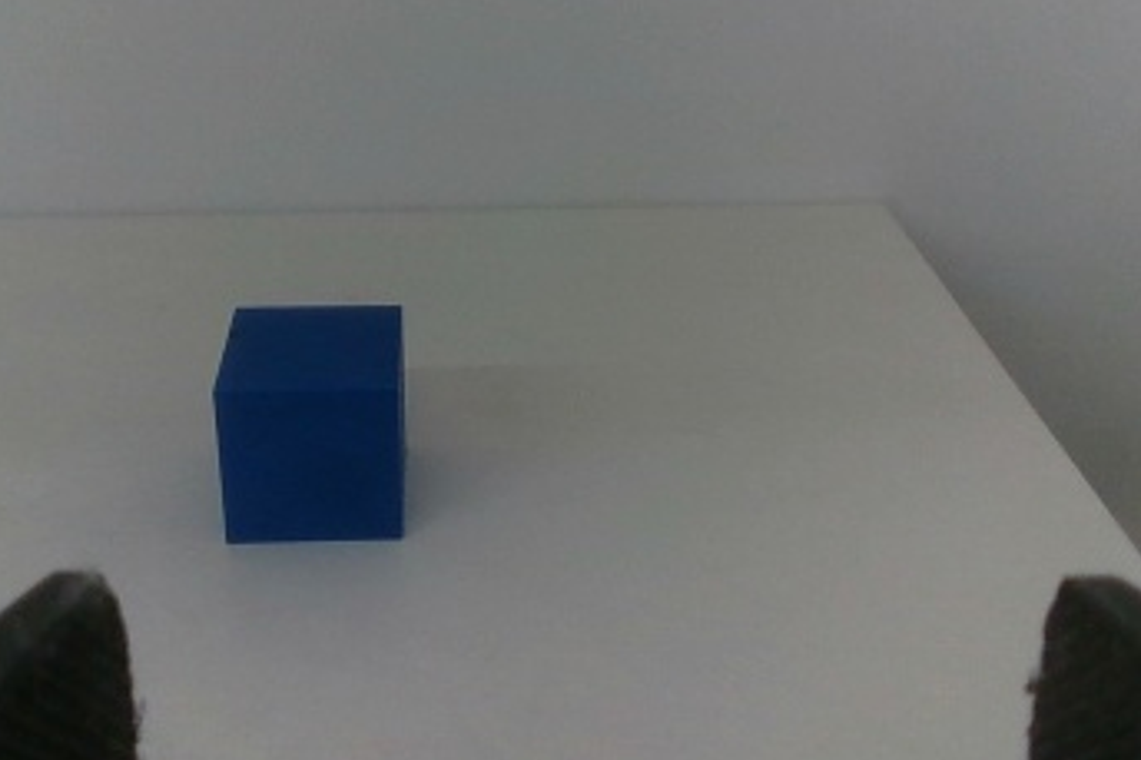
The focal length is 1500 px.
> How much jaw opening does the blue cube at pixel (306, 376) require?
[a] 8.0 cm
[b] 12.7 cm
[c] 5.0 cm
[c] 5.0 cm
